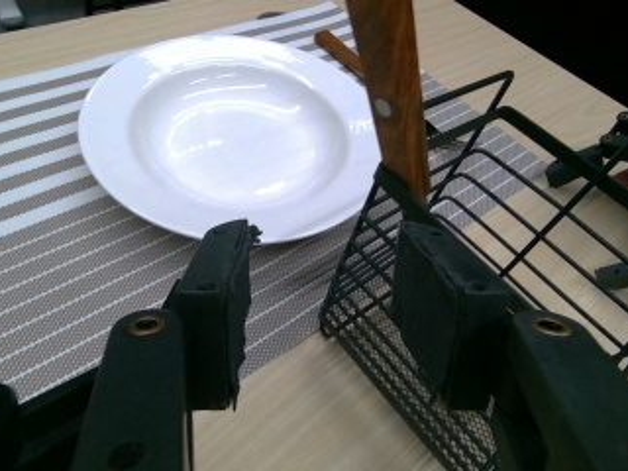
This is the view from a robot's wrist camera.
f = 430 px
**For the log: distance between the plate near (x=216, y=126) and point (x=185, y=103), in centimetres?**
3.1 cm

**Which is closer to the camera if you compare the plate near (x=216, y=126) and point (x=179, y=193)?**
point (x=179, y=193)

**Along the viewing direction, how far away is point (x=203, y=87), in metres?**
0.330 m

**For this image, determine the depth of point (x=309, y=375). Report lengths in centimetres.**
23.2 cm

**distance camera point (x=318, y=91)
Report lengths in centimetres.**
33.6 cm

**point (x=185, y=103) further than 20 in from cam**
no

